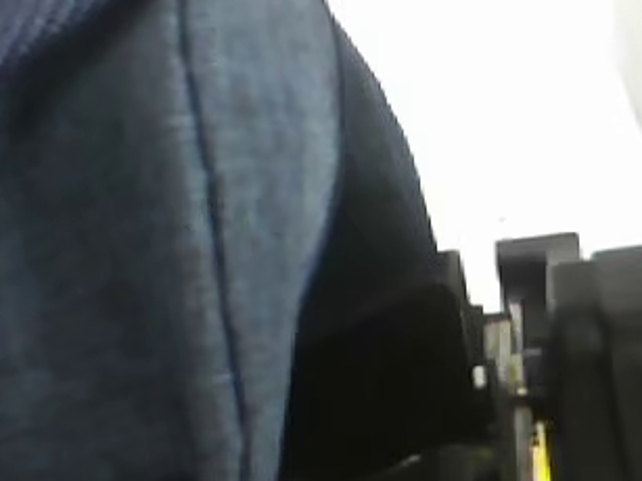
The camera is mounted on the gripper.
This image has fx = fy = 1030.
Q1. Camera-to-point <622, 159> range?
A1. Approx. 49 centimeters

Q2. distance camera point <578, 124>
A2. Approx. 48 centimeters

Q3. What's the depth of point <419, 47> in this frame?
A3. Approx. 44 centimeters

